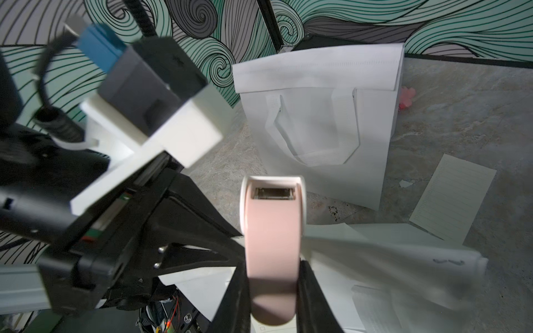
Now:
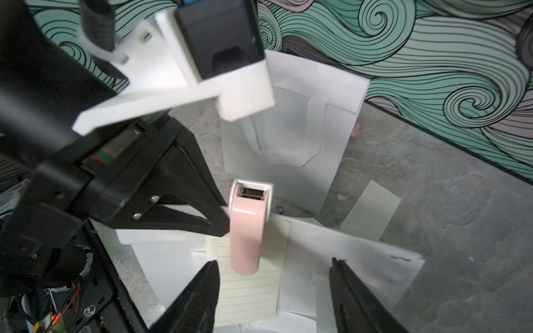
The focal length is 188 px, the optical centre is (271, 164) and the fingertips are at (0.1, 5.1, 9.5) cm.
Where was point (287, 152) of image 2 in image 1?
[323, 152]
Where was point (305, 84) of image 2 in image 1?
[324, 75]
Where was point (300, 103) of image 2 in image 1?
[324, 97]
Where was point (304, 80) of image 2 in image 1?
[323, 71]
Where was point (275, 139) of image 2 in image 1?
[308, 142]
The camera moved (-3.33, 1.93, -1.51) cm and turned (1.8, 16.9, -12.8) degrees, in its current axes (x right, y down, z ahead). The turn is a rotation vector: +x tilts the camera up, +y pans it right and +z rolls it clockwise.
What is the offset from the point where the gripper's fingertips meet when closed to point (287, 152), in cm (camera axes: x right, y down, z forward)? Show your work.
Match in image 1: (323, 152)
Lens distortion: small
With the camera's turn undone = (323, 152) rotated by (-1.8, -16.9, 12.8) degrees = (267, 164)
Parallax in x = 267 − 287 = -20 px
Pixels from centre = 267 − 271 = -4 px
Depth = (focal length × move right − pixels from centre × move ahead) ÷ parallax = (188 × (-3.33) − (-4) × (-1.51)) ÷ (-20) = (-626.04 − 6.04) ÷ (-20) = -632.08 ÷ (-20) = 31.6 cm
Right of the camera = (x − centre x) × depth ÷ focal length = (287 − 271) × 31.6 ÷ 188 = 2.7 cm
Down from the camera = (y − centre y) × depth ÷ focal length = (152 − 164) × 31.6 ÷ 188 = -2.0 cm
From the fingertips = (right, down, depth) − fingertips = (2.7, -2.0, 31.6) − (0.1, 5.1, 9.5) = (2.6, -7.1, 22.1) cm
Between the fingers? no
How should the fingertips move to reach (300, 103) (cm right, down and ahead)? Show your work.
Match in image 1: (324, 97)
Lens distortion: small
With the camera's turn undone = (324, 97) rotated by (-1.8, -16.9, 12.8) degrees = (279, 113)
Parallax in x = 279 − 300 = -21 px
Pixels from centre = 279 − 271 = 8 px
Depth = (focal length × move right − pixels from centre × move ahead) ÷ parallax = (188 × (-3.33) − 8 × (-1.51)) ÷ (-21) = (-626.04 − (-12.08)) ÷ (-21) = -613.96 ÷ (-21) = 29.2 cm
Right of the camera ≈ 4.6 cm
Down from the camera ≈ -8.9 cm
From the fingertips = (right, down, depth) − fingertips = (4.6, -8.9, 29.2) − (0.1, 5.1, 9.5) = (4.5, -14.0, 19.7) cm
Between the fingers? no
